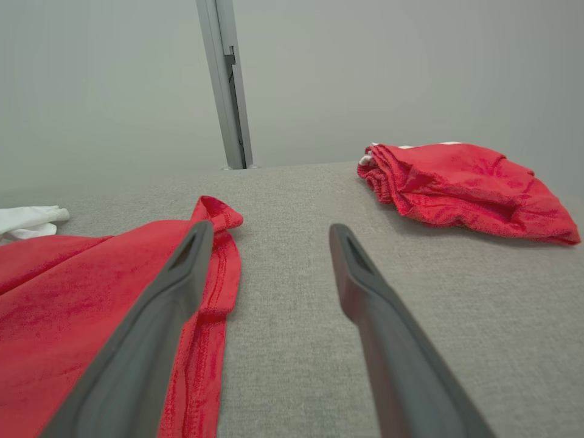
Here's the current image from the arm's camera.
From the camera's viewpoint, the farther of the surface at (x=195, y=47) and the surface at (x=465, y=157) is the surface at (x=195, y=47).
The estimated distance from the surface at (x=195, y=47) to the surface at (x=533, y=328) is 65.7 cm.
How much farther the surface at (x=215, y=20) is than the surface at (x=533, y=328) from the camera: 36.5 cm.
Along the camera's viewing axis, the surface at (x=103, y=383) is 5.2 cm out.
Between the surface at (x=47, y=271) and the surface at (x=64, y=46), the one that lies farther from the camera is the surface at (x=64, y=46).
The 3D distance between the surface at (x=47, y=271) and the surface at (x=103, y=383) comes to 18.8 cm.
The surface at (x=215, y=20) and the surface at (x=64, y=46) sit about 31.7 cm from each other.
